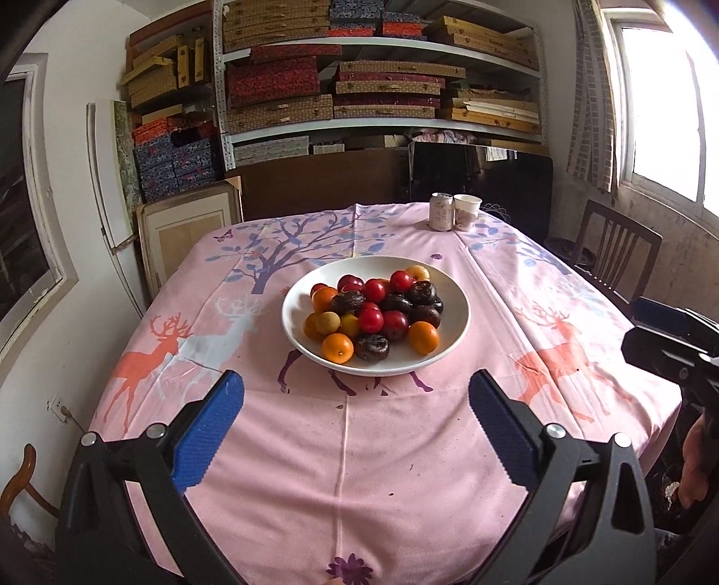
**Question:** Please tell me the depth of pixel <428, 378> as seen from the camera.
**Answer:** 303 millimetres

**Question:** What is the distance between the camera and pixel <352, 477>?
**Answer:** 206 millimetres

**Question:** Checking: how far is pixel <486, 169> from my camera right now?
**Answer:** 1275 millimetres

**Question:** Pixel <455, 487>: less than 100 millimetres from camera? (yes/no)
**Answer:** no

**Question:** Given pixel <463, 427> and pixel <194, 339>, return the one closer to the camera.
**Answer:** pixel <463, 427>

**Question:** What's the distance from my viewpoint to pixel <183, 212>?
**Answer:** 1202 millimetres

